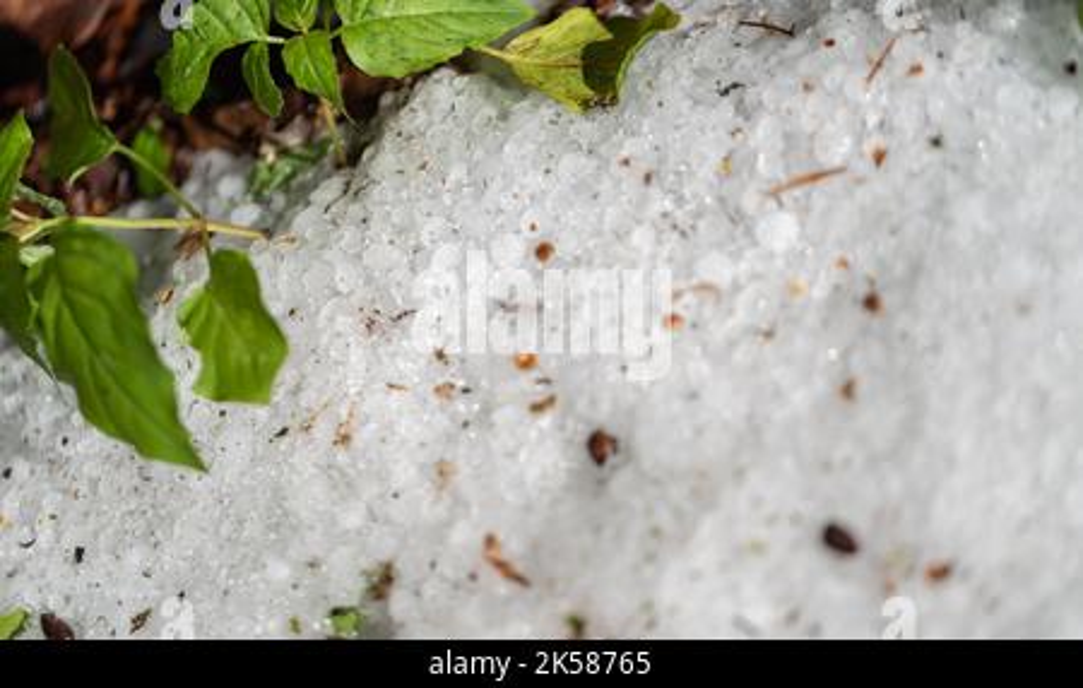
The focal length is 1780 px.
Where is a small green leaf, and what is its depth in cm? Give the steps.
Position in the image: (107, 345)
Edge pixels: (56, 232), (162, 460)
Apparent size = √((162 - 56)² + (460 - 232)²) = 251 px
True size ≈ 6.4 cm
Distance = focal length × true size / apparent size = 1780 × 6.4 / 251 = 45.4 cm
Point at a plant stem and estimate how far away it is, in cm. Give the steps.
Position in the image: (143, 224)
Edge pixels: (22, 234), (265, 236)
Apparent size = √((265 - 22)² + (236 - 234)²) = 243 px
True size ≈ 7.1 cm
Distance = focal length × true size / apparent size = 1780 × 7.1 / 243 = 52.0 cm
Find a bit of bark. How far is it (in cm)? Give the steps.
Position in the image: (805, 181)
Edge pixels: (768, 193), (845, 169)
Apparent size = √((845 - 768)² + (193 - 169)²) = 81 px
True size ≈ 2.2 cm
Distance = focal length × true size / apparent size = 1780 × 2.2 / 81 = 48.3 cm
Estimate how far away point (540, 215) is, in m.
0.515
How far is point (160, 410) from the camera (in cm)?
45.2
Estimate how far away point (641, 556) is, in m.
0.474
